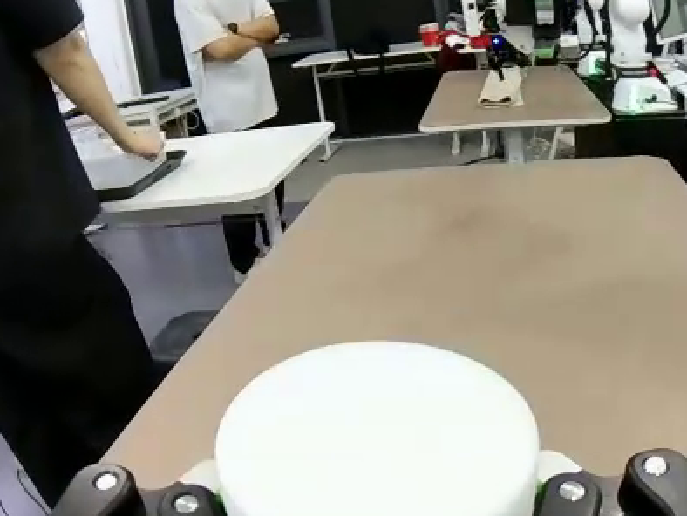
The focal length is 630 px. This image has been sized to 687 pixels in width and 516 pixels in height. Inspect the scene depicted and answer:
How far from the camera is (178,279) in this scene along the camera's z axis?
2.972 meters

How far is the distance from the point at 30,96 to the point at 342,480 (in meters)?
1.046

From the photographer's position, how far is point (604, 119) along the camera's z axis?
5.701ft

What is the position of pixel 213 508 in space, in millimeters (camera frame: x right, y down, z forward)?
(-25, 47, 111)

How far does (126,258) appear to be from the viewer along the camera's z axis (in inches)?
131.73

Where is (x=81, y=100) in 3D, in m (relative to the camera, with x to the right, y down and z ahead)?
(-0.487, -0.286, 1.074)

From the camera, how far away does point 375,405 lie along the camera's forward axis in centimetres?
11.3

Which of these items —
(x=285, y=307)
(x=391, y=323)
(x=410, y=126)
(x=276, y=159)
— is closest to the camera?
(x=391, y=323)

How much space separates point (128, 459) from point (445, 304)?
34.1 cm

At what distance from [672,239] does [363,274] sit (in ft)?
1.225

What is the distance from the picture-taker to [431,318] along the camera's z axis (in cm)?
61.3

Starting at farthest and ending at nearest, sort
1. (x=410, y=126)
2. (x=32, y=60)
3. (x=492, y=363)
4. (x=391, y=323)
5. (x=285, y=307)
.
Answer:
(x=410, y=126) → (x=32, y=60) → (x=285, y=307) → (x=391, y=323) → (x=492, y=363)

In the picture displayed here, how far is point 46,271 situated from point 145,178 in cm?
35.3

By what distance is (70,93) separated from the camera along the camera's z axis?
1060mm

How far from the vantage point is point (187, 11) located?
2353 millimetres

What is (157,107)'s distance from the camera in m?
3.634

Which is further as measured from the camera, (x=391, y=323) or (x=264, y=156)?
(x=264, y=156)

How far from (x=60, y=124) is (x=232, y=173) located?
0.370 metres

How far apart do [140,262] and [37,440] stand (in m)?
2.211

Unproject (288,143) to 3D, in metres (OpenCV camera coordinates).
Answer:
(-0.129, -0.263, 1.442)

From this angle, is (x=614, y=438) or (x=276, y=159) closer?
(x=614, y=438)

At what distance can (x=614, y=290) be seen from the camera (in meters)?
0.605
